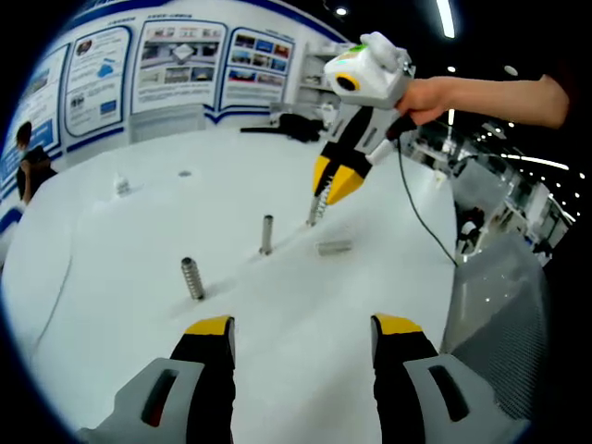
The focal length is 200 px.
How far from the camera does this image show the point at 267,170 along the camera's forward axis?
0.500 m

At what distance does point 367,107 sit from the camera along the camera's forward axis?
189 millimetres

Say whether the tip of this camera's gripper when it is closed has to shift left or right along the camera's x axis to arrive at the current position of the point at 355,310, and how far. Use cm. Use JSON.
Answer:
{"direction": "right", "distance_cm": 6.3}

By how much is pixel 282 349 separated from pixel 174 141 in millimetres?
847

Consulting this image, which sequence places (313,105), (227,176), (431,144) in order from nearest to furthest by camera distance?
(227,176)
(313,105)
(431,144)

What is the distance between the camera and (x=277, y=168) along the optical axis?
52.6cm

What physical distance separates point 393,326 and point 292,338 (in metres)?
0.120

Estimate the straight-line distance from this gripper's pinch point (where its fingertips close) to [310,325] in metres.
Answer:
0.086

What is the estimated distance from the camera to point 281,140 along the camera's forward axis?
0.838m

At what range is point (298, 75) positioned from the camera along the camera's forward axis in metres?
2.220

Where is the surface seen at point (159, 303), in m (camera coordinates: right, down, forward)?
(-0.154, 0.085, 0.163)

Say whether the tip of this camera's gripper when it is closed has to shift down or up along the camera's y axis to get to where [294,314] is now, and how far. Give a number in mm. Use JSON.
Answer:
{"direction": "down", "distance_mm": 36}

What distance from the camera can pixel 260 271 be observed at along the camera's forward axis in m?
0.236

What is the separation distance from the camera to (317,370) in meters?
0.148

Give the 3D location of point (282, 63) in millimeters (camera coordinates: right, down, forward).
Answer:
(-222, -2157, 1932)

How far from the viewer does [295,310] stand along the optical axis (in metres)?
0.201

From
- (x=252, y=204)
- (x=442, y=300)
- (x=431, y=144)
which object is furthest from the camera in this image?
(x=431, y=144)

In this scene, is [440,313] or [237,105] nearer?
[440,313]

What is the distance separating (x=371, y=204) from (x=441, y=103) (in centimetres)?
30.4

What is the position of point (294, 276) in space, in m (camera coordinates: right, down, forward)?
(-0.006, 0.062, 0.240)

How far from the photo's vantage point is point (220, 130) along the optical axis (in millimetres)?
870

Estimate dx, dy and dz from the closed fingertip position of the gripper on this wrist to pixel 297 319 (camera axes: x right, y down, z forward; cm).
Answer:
(-0.6, 4.1, 7.6)

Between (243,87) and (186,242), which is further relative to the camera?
(243,87)

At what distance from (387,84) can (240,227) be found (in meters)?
0.274

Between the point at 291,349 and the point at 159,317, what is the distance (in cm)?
14.2

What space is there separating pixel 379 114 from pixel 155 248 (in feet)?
1.083

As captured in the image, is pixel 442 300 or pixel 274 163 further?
pixel 274 163
